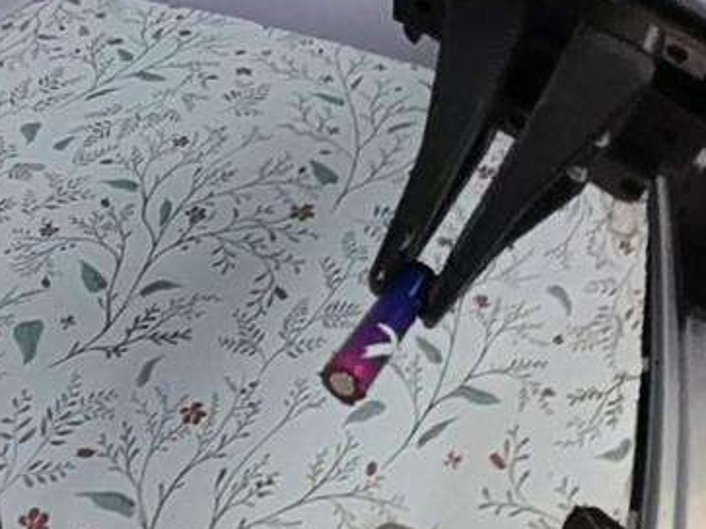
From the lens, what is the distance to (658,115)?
16.8 cm

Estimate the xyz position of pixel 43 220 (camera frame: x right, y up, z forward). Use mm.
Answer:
(-219, 29, 435)

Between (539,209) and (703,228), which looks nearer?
(539,209)

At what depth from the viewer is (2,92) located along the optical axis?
0.55 meters

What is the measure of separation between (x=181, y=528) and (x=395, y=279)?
21.4 cm

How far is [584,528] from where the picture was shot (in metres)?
0.09

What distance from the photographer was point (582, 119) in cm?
14.4

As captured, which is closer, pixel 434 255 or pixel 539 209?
pixel 539 209

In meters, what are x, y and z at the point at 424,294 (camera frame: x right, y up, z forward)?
(0.017, -0.007, 0.154)

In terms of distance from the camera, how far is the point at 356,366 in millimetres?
132

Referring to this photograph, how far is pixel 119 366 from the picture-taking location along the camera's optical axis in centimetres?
36.1

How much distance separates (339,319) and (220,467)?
12.3cm

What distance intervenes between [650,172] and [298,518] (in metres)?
0.23

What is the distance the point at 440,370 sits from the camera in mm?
390

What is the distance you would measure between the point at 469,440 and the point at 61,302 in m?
0.26

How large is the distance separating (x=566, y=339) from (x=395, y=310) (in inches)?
11.99

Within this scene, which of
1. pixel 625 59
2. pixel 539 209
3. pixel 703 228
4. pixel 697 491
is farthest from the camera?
pixel 703 228

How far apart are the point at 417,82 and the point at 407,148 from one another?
115mm

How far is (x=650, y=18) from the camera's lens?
150 mm

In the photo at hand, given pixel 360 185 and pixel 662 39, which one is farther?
pixel 360 185

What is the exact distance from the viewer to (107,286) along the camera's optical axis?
1.317ft

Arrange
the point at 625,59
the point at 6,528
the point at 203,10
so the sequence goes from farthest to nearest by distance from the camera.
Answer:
the point at 203,10 → the point at 6,528 → the point at 625,59

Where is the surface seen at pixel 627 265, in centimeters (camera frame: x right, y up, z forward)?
(20.7, -0.3, 47.5)
